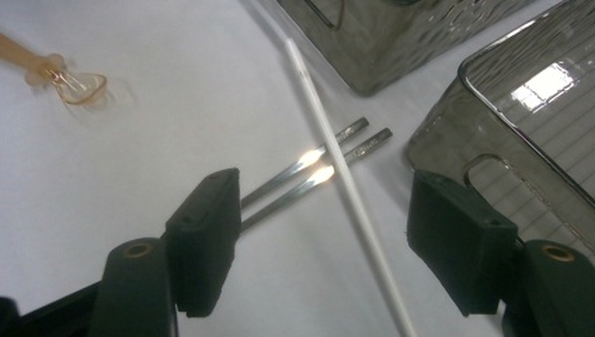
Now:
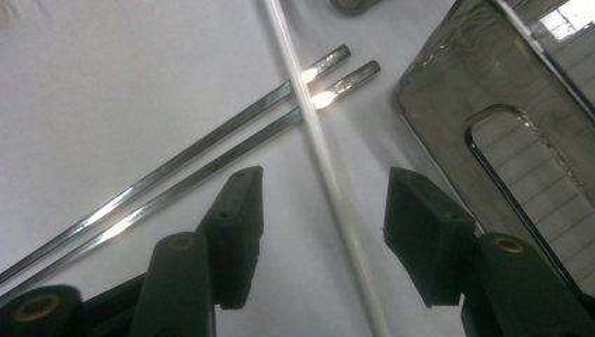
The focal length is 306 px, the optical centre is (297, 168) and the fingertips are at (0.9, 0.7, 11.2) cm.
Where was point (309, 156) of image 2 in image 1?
[342, 202]
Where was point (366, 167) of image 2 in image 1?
[388, 209]
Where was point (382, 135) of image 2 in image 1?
[398, 184]
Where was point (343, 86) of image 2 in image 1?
[364, 147]
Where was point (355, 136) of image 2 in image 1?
[377, 186]
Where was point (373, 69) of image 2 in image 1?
[387, 134]
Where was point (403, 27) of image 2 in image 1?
[406, 104]
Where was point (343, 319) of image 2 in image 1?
out of view
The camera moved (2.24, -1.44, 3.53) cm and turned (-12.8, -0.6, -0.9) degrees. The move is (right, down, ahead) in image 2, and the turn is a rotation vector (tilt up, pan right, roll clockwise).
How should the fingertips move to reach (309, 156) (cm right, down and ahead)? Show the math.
Match in image 1: (342, 202)
Lens distortion: small
Without the rotation = (342, 202) rotated by (12.8, 0.6, 0.9) degrees = (345, 134)
Shift in x = 345 − 309 = 36 px
Pixels from centre = 345 − 297 = 48 px
Depth = (focal length × move right − pixels from centre × move ahead) ÷ shift = (306 × 2.24 − 48 × 3.53) ÷ 36 = (685.44 − 169.44) ÷ 36 = 516 ÷ 36 = 14.3 cm
Right of the camera = (x − centre x) × depth ÷ focal length = (309 − 297) × 14.3 ÷ 306 = 0.6 cm
Down from the camera = (y − centre y) × depth ÷ focal length = (156 − 168) × 14.3 ÷ 306 = -0.6 cm
From the fingertips = (right, down, depth) − fingertips = (0.6, -0.6, 14.3) − (0.9, 0.7, 11.2) = (-0.3, -1.3, 3.1) cm
Between the fingers? no
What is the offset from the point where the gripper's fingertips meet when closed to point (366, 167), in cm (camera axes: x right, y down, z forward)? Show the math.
Match in image 1: (388, 209)
Lens distortion: small
Without the rotation = (388, 209) rotated by (12.8, 0.6, 0.9) degrees = (391, 142)
Shift in x = 391 − 366 = 25 px
Pixels from centre = 391 − 297 = 94 px
Depth = (focal length × move right − pixels from centre × move ahead) ÷ shift = (306 × 2.24 − 94 × 3.53) ÷ 25 = (685.44 − 331.82) ÷ 25 = 353.62 ÷ 25 = 14.1 cm
Right of the camera = (x − centre x) × depth ÷ focal length = (366 − 297) × 14.1 ÷ 306 = 3.2 cm
Down from the camera = (y − centre y) × depth ÷ focal length = (167 − 168) × 14.1 ÷ 306 = 0.0 cm
From the fingertips = (right, down, depth) − fingertips = (3.2, 0.0, 14.1) − (0.9, 0.7, 11.2) = (2.3, -0.7, 2.9) cm
Between the fingers? no
